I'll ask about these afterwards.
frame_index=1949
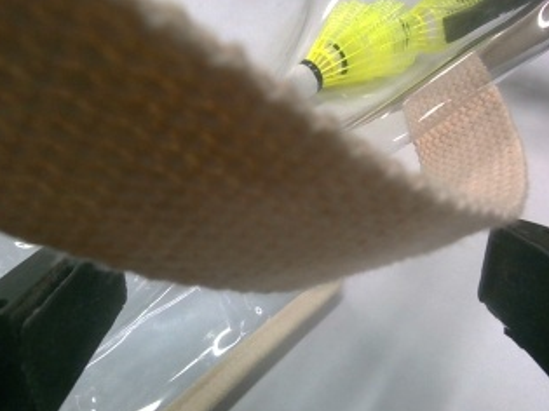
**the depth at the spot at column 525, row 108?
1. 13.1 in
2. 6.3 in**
1

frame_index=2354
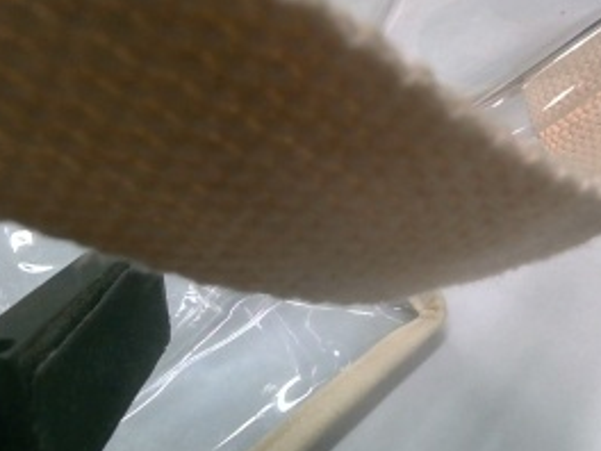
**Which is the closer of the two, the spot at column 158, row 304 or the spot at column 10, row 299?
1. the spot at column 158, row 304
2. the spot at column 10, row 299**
1

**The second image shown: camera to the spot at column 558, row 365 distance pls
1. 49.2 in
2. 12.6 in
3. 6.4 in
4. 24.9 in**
3

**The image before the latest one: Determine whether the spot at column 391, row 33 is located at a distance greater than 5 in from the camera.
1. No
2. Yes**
2

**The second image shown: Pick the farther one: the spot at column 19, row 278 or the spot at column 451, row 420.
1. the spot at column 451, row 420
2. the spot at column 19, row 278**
2

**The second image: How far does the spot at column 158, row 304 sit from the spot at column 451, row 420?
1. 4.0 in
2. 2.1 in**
1

